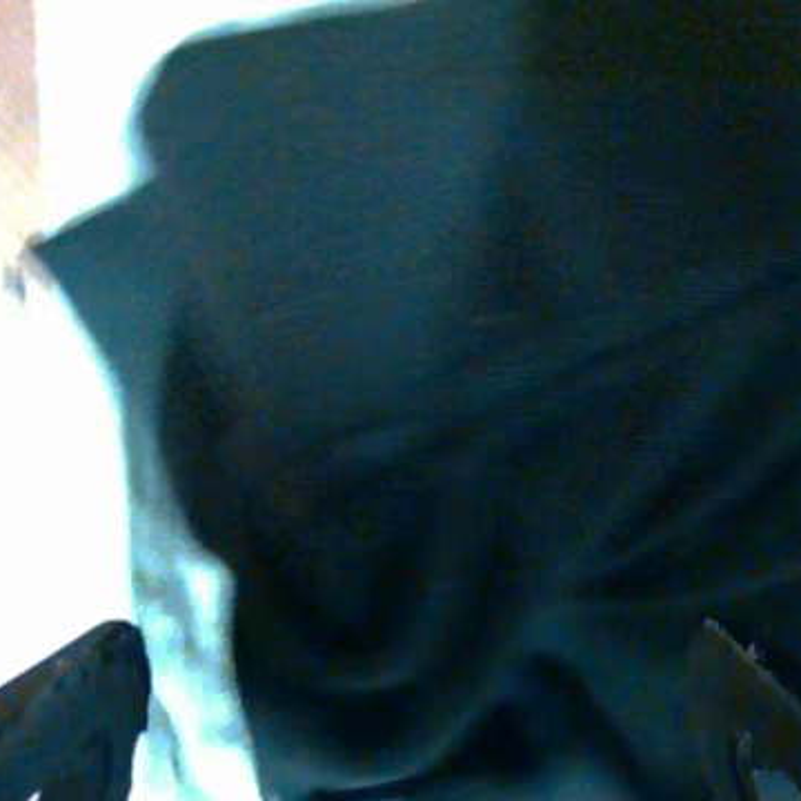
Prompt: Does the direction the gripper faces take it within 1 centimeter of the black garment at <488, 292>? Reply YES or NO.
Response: NO

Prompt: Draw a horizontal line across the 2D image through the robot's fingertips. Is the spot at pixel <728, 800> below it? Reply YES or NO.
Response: YES.

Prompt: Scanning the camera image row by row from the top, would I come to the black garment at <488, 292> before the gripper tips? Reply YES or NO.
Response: YES.

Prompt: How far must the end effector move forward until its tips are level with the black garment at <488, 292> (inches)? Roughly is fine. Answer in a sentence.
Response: The fingertips would come level with the black garment at <488, 292> after a forward move of 4 inches.

